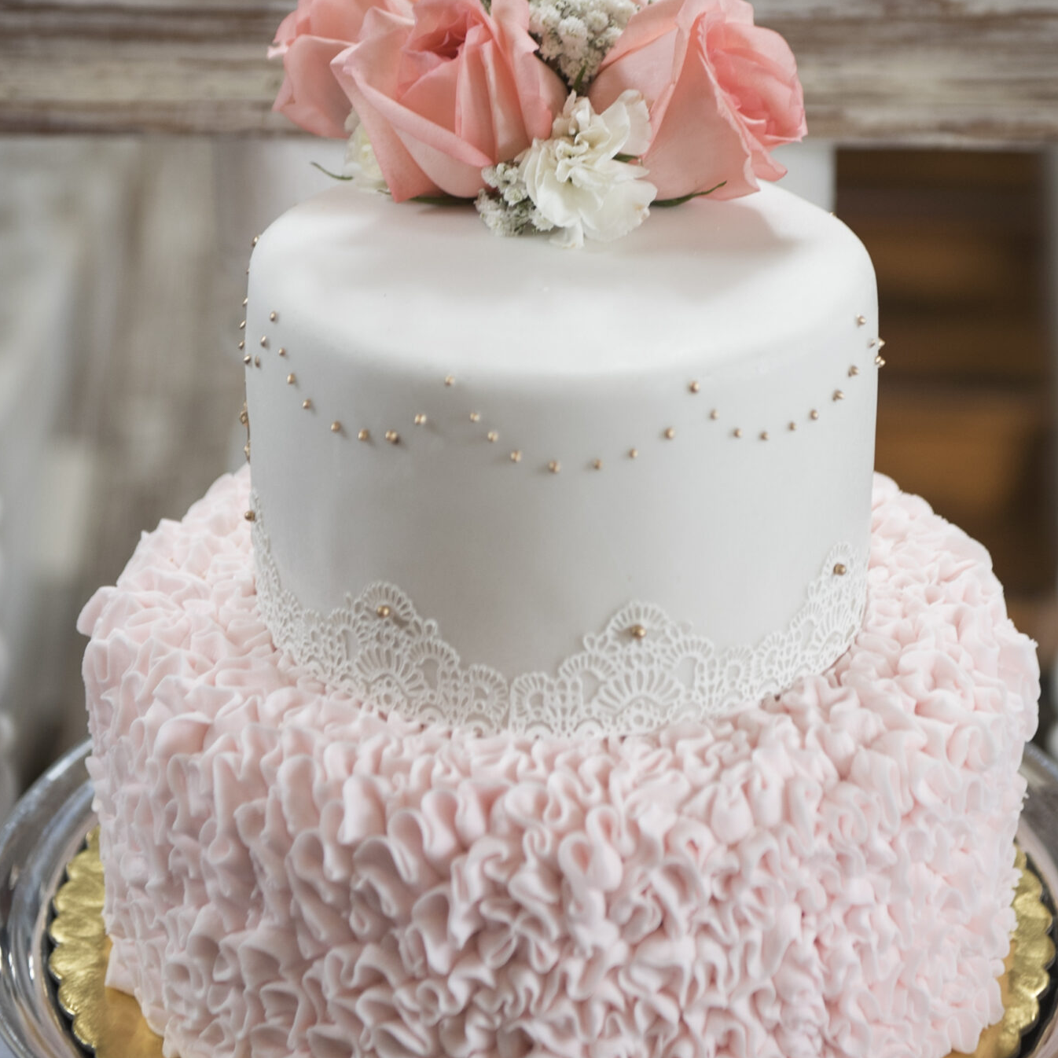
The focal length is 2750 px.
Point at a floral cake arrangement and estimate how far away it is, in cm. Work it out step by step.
Location: (542, 87)
Edge pixels: (273, 51), (803, 108)
Span in the image = √((803 - 273)² + (108 - 51)²) = 533 px
True span ≈ 13.7 cm
Depth = focal length × true span / span in the image = 2750 × 13.7 / 533 = 70.7 cm
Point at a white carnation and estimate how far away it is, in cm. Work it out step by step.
Location: (590, 172)
Edge pixels: (564, 242), (625, 91)
Span in the image = √((625 - 564)² + (242 - 91)²) = 163 px
True span ≈ 4.1 cm
Depth = focal length × true span / span in the image = 2750 × 4.1 / 163 = 69.2 cm
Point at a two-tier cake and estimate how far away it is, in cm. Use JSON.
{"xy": [556, 620], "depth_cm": 68.4}
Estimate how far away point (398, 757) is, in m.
0.687
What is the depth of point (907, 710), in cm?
71.0
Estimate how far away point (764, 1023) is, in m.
0.701
